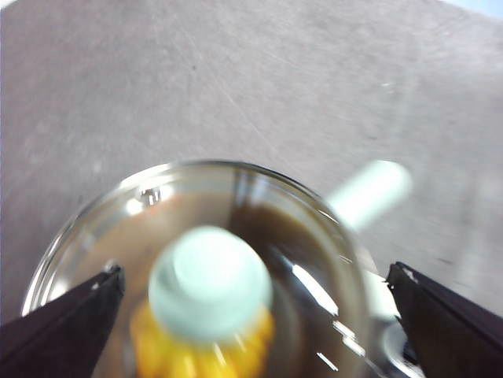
Query: how far the lid at (299, 268) from gripper fingers
Result: ~7.5 cm
